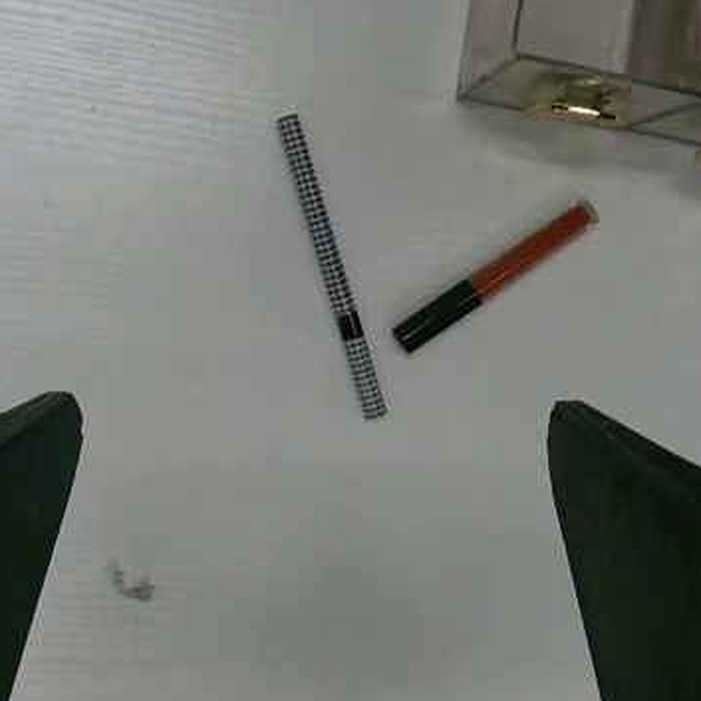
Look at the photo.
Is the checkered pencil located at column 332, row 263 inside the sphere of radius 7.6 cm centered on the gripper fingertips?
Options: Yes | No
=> No
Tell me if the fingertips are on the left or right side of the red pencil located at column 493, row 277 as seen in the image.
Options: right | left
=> left
